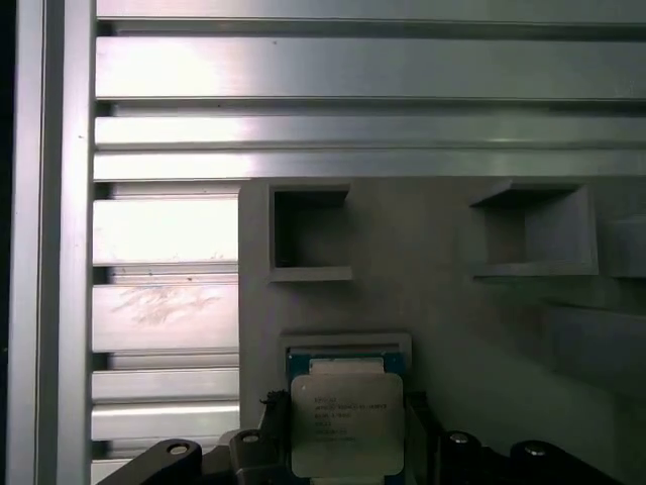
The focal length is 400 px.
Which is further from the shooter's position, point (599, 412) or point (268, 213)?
point (599, 412)

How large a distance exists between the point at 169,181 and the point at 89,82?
0.203 feet

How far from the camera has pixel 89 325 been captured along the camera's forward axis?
185 millimetres

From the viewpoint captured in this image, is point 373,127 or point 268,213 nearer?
point 268,213

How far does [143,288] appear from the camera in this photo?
18.7 cm

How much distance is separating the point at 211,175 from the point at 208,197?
0.035 feet

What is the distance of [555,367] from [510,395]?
24 millimetres

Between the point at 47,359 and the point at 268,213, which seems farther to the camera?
the point at 47,359

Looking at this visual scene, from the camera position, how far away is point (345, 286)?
18.5 cm

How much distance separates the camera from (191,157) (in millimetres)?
192

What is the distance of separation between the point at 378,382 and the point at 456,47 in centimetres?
16.6

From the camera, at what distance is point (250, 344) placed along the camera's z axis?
7.16 inches

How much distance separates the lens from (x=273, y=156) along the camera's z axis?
0.635ft

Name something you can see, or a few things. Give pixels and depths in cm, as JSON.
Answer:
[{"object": "cpu", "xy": [345, 423], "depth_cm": 14.8}]

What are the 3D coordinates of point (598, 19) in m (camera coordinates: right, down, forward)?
(0.143, -0.117, 0.204)

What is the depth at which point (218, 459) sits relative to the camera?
106 millimetres

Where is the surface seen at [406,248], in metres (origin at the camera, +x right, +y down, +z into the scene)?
(0.040, 0.001, 0.187)

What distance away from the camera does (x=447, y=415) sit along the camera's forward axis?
0.601 ft
